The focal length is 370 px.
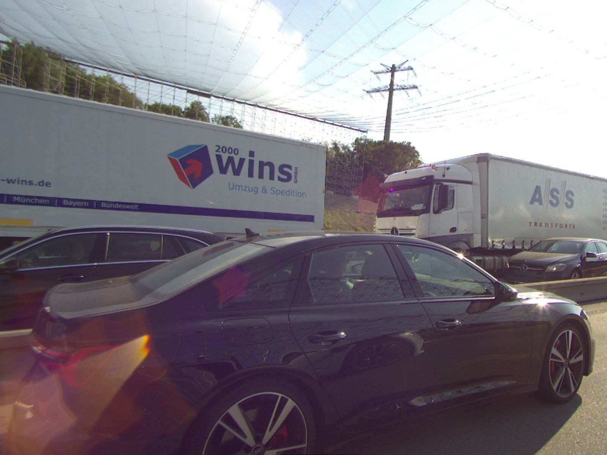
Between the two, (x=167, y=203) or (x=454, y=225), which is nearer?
(x=167, y=203)

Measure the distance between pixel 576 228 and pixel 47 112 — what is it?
18060 millimetres

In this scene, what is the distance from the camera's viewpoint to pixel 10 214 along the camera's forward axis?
21.6ft

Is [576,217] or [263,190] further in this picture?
[576,217]

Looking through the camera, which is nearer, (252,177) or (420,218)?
(252,177)

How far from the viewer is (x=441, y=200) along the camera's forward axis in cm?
1073

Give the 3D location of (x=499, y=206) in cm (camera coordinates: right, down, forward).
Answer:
(664, -68, 1234)

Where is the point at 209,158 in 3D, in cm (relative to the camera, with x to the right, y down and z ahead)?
(-202, -142, 817)

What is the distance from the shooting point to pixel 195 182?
8.02m

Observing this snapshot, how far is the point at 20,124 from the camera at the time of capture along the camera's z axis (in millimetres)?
6638

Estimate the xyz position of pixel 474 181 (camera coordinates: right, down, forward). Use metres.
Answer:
(5.52, -1.44, 11.82)

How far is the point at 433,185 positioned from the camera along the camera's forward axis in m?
11.0

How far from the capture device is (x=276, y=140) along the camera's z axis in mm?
8924

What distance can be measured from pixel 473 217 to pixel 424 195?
2.06m

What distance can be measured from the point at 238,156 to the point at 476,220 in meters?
7.88

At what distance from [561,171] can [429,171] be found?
7565mm

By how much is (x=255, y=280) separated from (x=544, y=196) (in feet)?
47.4

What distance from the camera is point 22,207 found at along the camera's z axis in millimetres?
6669

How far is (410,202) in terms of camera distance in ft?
36.3

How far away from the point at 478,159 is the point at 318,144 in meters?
6.00

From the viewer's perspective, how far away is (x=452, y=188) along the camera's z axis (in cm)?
1134

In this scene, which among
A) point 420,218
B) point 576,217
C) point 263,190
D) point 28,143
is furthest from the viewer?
point 576,217

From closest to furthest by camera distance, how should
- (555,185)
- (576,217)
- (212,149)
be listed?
(212,149)
(555,185)
(576,217)
